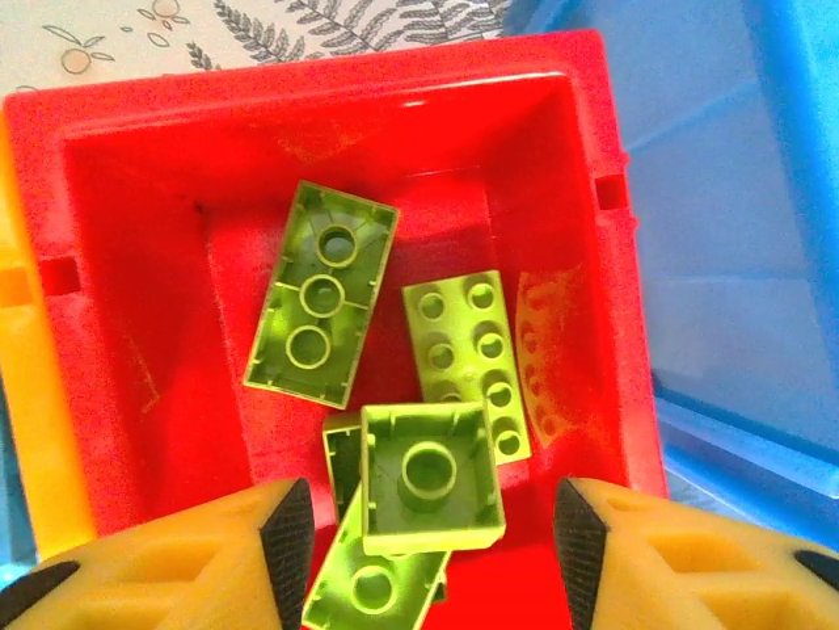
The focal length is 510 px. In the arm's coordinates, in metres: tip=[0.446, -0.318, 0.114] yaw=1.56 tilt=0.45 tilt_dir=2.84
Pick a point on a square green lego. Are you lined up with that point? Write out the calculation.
Square green lego: pixel (430, 475)
Going straight down, the gripper lands at: (411, 446)
Gap right in the picture ≈ 0.005 m
Gap up in the picture ≈ -0.008 m
Picture right, in the arm's axes = (cos(yaw), sin(yaw)) = (cos(1.56), sin(1.56)) = (0.011, 1.000)
Picture up, in the arm's axes = (-sin(yaw), cos(yaw)) = (-1.000, 0.011)
Move = gap right × picture right + gap up × picture up = 0.005 × (0.011, 1.000) + (-0.008) × (-1.000, 0.011) = (0.008, 0.005) m
New position = tip + move = (0.446, -0.318) + (0.008, 0.005) = (0.454, -0.313) m
Length of the move = √(0.008² + 0.005²) = 0.009 m
Lined up (within 0.02 m)? 0.009 < 0.02, so yes
